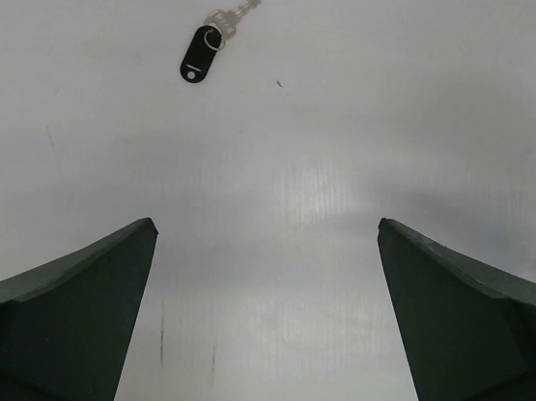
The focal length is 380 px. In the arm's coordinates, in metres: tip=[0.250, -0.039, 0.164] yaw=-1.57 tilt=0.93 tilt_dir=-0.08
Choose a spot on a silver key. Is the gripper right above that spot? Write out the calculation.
Silver key: pixel (225, 20)
Spot straight below the gripper: (249, 211)
Error right in the image ≈ -0.019 m
Error up in the image ≈ 0.153 m
Image right, in the arm's axes = (cos(yaw), sin(yaw)) = (cos(-1.57), sin(-1.57)) = (0.001, -1.000)
Image up, in the arm's axes = (-sin(yaw), cos(yaw)) = (1.000, 0.001)
Move = error right × image right + error up × image up = -0.019 × (0.001, -1.000) + 0.153 × (1.000, 0.001) = (0.153, 0.019) m
Goal = tip + move = (0.250, -0.039) + (0.153, 0.019) = (0.403, -0.020) m
Distance to move = √(0.153² + 0.019²) = 0.154 m
Lined up (within 0.02 m)? 0.154 ≥ 0.02, so no
